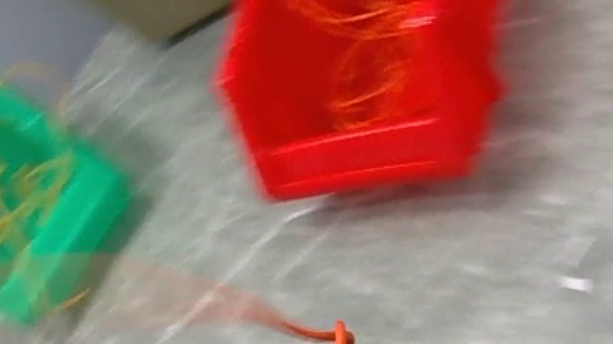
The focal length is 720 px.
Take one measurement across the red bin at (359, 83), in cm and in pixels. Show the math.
Real size: about 12.9 cm
Edges: (231, 39), (494, 39)
Size in pixels = 494 - 231 = 263 px
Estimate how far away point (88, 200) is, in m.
0.46
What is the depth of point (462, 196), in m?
0.34
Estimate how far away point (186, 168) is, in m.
0.48
